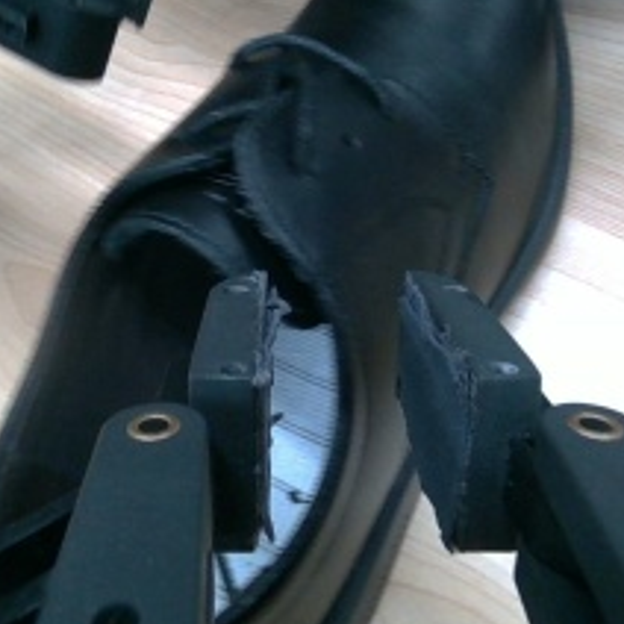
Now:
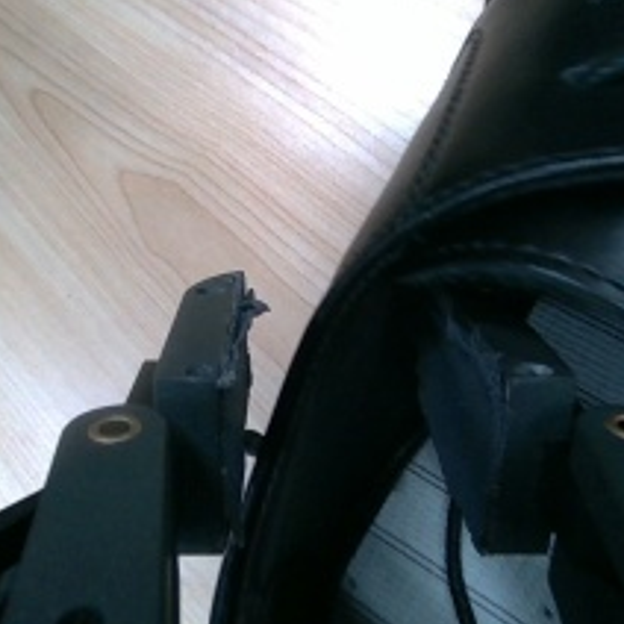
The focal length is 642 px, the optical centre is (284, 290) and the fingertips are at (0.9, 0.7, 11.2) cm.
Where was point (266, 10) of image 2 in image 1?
[117, 144]
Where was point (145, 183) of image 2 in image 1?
[25, 272]
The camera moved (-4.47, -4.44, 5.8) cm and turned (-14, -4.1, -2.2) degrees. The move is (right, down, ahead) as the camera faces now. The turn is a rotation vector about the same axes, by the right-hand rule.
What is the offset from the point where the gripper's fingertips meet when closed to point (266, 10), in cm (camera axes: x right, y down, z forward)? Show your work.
In image 1: (117, 144)
Lens distortion: small
Without the rotation = (117, 144) rotated by (14, 4.1, 2.2) degrees = (162, -37)
Shift in x = 162 - 266 = -104 px
Pixels from centre = 162 - 284 = -122 px
Depth = (focal length * move right - pixels from centre * move ahead) / shift = (642 * (-4.47) - (-122) * 5.8) / (-104) = (-2869.74 - (-707.6)) / (-104) = -2162.14 / (-104) = 20.8 cm
Right of the camera = (x - centre x) * depth / focal length = (266 - 284) * 20.8 / 642 = -0.6 cm
Down from the camera = (y - centre y) * depth / focal length = (10 - 290) * 20.8 / 642 = -9.1 cm
Offset = (right, down, depth) - fingertips = (-0.6, -9.1, 20.8) - (0.9, 0.7, 11.2) = (-1.5, -9.8, 9.6) cm
Between the fingers? no
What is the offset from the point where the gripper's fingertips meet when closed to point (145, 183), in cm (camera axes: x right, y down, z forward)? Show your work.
In image 1: (25, 272)
Lens distortion: small
Without the rotation = (25, 272) rotated by (14, 4.1, 2.2) degrees = (72, 104)
Shift in y = 104 - 183 = -79 px
Pixels from centre = 104 - 290 = -186 px
Depth = (focal length * move down - pixels from centre * move ahead) / shift = (642 * (-4.44) - (-186) * 5.8) / (-79) = (-2850.48 - (-1078.8)) / (-79) = -1771.68 / (-79) = 22.4 cm
Right of the camera = (x - centre x) * depth / focal length = (145 - 284) * 22.4 / 642 = -4.8 cm
Down from the camera = (y - centre y) * depth / focal length = (183 - 290) * 22.4 / 642 = -3.7 cm
Offset = (right, down, depth) - fingertips = (-4.8, -3.7, 22.4) - (0.9, 0.7, 11.2) = (-5.7, -4.4, 11.2) cm
Between the fingers? no
